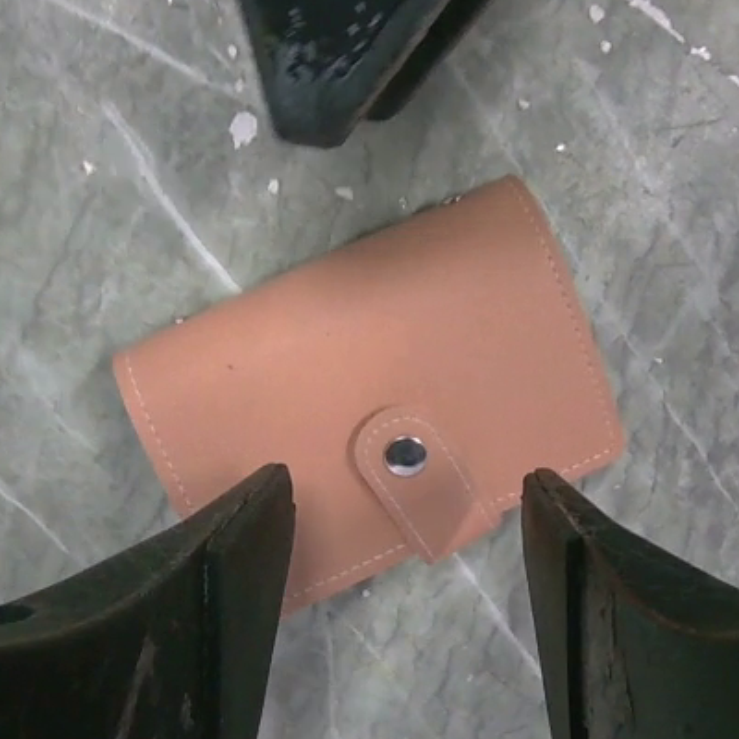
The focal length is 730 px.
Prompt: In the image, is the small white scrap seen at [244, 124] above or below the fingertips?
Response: above

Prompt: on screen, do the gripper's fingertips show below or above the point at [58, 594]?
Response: above

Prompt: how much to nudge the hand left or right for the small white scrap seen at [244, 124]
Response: 4.4 cm left

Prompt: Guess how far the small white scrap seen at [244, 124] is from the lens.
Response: 17.8 cm

